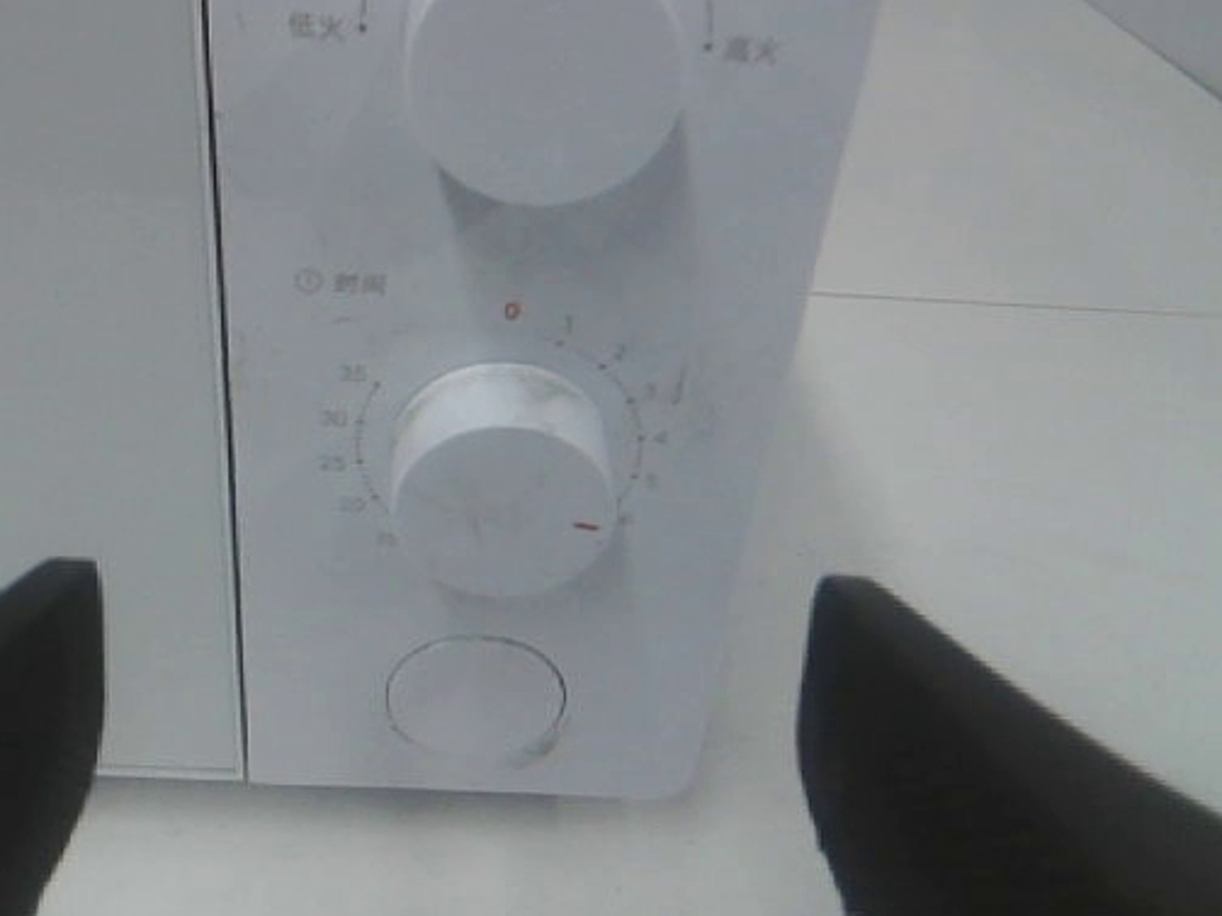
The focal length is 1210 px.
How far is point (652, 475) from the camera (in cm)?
21.1
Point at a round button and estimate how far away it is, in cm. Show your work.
Pixel: (474, 700)
Edge pixels: (387, 702), (564, 702)
Size in the image = 564 - 387 = 177 px
Actual size: about 3.5 cm
Distance from the camera = focal length * actual size / size in the image = 1210 * 3.5 / 177 = 23.9 cm
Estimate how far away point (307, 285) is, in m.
0.191
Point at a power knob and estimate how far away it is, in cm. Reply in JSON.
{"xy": [545, 54], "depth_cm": 15.6}
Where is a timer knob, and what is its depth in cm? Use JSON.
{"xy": [504, 479], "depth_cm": 19.1}
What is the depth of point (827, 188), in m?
0.184
